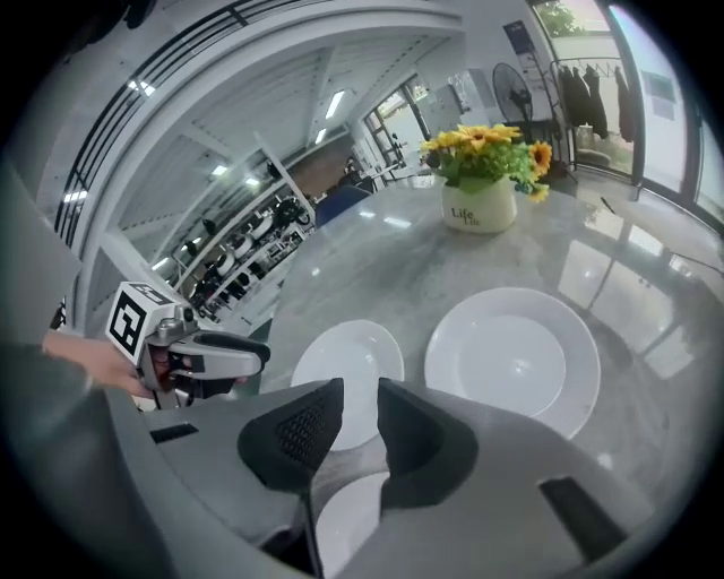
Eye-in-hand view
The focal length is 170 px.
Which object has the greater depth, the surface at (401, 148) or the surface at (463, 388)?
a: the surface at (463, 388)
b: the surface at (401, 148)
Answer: b
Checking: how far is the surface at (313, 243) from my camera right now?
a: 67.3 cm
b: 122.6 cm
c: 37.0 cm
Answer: a
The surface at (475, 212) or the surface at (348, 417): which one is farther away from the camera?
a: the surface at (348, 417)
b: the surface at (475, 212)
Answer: b
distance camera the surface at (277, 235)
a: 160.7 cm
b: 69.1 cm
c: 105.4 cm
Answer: a
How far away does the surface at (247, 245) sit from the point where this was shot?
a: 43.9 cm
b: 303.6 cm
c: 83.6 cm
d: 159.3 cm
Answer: d
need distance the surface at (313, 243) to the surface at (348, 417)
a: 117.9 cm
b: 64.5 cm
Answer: b
